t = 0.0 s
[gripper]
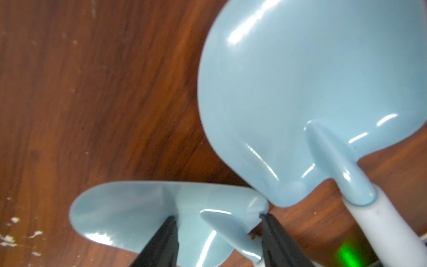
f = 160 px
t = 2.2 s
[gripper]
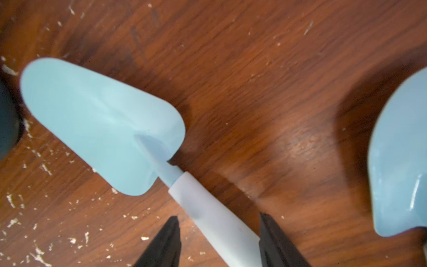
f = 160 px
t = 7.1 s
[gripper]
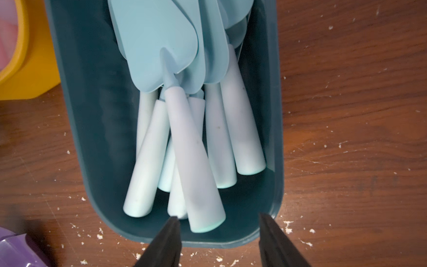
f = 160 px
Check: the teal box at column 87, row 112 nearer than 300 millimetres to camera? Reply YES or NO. YES
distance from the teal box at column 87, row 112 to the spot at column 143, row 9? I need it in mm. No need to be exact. 96 millimetres
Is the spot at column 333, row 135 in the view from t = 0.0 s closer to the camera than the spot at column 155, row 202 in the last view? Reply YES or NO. YES
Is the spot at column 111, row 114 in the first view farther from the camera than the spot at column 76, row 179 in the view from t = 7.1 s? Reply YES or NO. NO
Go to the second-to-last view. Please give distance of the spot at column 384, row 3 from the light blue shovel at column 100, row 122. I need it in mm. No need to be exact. 184 millimetres
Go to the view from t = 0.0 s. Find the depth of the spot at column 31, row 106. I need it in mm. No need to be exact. 79 millimetres
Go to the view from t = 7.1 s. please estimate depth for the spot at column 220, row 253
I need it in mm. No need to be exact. 202 millimetres
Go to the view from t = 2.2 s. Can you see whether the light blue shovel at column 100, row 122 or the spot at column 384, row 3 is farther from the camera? the light blue shovel at column 100, row 122
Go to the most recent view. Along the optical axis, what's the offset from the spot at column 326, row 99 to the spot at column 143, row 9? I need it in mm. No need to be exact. -23 millimetres
